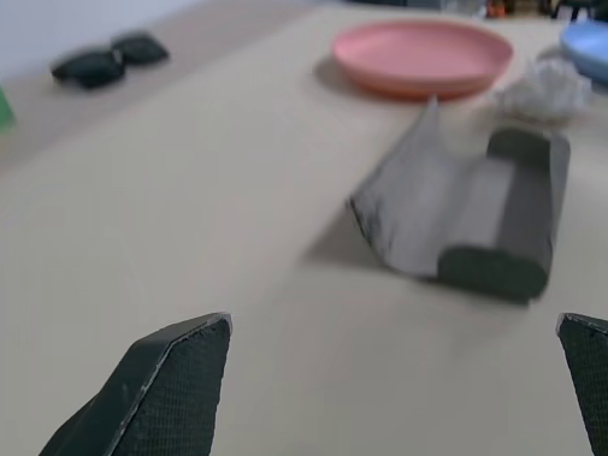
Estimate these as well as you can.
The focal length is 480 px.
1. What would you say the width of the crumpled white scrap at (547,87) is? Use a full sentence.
The physical width of the crumpled white scrap at (547,87) comes out to 6.2 cm.
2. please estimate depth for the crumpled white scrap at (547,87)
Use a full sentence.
Seen from the camera, the crumpled white scrap at (547,87) lies at a depth of 39.9 cm.
